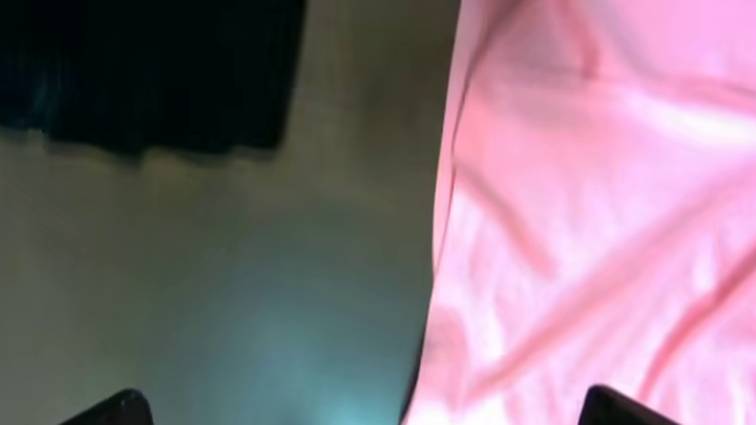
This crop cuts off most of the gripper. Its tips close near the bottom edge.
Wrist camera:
How far would the fingers have to move in a straight line to touch the pink cloth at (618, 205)? Answer in mm. No need to be exact. Digits only.
256
